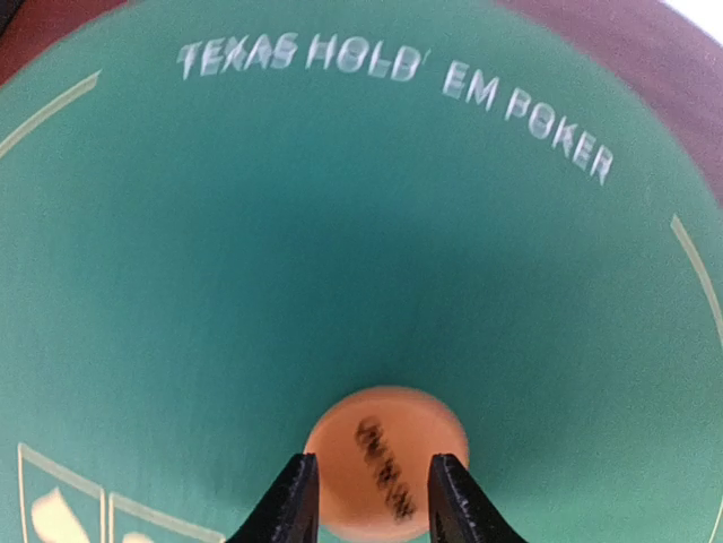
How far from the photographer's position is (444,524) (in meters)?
0.08

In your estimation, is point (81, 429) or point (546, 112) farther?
point (546, 112)

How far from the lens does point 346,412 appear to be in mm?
100

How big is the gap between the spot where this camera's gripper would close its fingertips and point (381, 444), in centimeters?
0.9

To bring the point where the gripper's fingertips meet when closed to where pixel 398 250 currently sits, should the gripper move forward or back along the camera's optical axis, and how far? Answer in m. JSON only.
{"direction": "forward", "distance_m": 0.019}

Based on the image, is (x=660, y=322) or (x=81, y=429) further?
(x=660, y=322)

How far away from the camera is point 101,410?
97 millimetres

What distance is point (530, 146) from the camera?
0.393 ft

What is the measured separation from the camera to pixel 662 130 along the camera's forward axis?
0.423 ft

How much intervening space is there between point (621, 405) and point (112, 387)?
0.571 feet

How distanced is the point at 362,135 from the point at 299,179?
24 mm

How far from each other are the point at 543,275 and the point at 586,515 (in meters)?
0.09

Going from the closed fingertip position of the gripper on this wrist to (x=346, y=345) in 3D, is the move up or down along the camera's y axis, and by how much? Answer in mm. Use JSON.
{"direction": "up", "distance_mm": 33}

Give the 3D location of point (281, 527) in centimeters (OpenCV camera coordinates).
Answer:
(-1.6, 5.0, 6.1)

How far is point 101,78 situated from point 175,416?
0.13 metres

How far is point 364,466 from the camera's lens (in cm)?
9.6

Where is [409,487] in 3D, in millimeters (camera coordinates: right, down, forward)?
(12, 61, 96)

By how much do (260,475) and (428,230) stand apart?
89 millimetres

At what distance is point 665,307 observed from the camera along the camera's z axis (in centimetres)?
11.8

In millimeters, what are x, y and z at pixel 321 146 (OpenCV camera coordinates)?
(-14, -37, 113)

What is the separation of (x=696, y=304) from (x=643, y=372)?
0.04m

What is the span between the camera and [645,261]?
0.12m

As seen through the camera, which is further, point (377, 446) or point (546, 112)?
point (546, 112)

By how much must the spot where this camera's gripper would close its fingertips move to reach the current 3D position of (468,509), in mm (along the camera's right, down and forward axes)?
(19, -6, -27)

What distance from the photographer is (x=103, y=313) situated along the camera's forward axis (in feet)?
0.33
